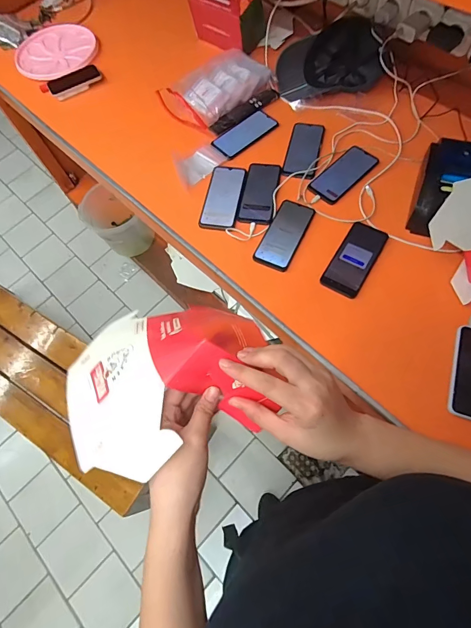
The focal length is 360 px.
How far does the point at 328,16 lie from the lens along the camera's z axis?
0.907 m

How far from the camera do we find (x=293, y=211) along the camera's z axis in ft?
2.501

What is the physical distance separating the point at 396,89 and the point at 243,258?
58.3 centimetres

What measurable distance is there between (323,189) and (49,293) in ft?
4.467

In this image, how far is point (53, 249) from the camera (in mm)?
1719

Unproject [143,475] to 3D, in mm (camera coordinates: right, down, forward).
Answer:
(-80, 139, 313)

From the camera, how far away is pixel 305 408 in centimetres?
30.4

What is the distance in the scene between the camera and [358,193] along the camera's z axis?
764 millimetres

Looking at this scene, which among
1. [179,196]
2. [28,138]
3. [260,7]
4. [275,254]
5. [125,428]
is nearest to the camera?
[125,428]

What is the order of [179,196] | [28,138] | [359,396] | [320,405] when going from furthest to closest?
[28,138] → [179,196] → [359,396] → [320,405]

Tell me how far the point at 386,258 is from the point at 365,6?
25.11 inches

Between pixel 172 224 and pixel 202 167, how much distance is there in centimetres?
16.8

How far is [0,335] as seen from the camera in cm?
108.4

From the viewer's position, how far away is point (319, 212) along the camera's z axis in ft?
2.479

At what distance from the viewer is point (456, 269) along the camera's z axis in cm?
65.1

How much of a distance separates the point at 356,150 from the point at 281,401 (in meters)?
0.702

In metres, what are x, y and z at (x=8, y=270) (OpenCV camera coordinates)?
(-1.067, -0.204, 1.687)

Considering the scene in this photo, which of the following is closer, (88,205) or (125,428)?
(125,428)

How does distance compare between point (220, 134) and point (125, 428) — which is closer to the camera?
point (125, 428)

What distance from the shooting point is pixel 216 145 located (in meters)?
0.848

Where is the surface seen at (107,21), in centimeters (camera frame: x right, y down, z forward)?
(-38.2, -87.0, 105.4)

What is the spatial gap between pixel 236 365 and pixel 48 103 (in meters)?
0.993
